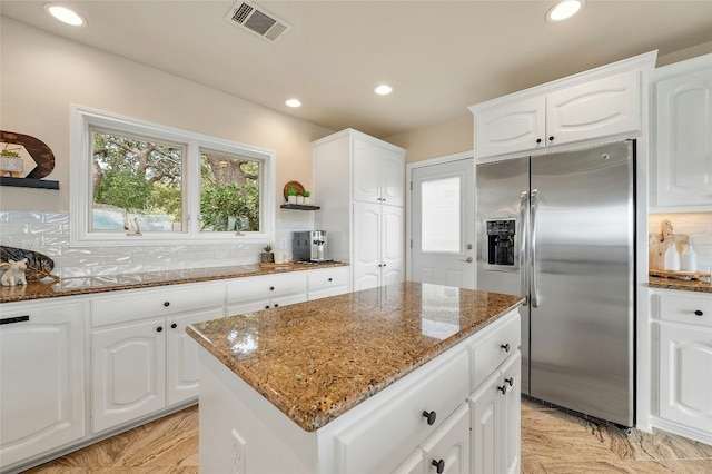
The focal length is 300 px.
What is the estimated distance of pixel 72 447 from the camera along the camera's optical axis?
5.57 feet

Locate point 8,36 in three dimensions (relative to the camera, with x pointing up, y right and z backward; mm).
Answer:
(1218, -2109, -1831)

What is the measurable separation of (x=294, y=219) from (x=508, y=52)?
94.4 inches

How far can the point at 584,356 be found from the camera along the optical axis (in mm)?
2008

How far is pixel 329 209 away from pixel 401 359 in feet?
8.63

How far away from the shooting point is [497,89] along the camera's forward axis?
105 inches

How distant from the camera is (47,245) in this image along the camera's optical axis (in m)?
1.93

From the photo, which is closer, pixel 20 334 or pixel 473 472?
pixel 473 472

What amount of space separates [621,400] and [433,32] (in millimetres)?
2621

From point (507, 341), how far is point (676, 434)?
1606 mm

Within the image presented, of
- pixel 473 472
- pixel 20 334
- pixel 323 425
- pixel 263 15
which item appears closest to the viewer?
pixel 323 425

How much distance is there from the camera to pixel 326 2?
1.71m

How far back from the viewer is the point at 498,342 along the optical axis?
121 cm

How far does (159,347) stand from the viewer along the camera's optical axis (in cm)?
193

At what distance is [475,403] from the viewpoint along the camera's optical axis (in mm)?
1022

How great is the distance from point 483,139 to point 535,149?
41 cm

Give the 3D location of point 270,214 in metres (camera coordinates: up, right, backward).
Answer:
(0.23, -0.88, -3.11)

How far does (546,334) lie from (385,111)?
8.21 feet

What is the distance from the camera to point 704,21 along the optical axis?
186cm

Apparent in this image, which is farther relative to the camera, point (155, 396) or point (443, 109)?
point (443, 109)

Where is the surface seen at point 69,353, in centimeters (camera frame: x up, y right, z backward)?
(-63, -154, -163)

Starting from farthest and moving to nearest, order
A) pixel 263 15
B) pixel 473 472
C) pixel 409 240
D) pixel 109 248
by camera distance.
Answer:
pixel 409 240 → pixel 109 248 → pixel 263 15 → pixel 473 472

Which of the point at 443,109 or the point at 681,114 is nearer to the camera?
the point at 681,114
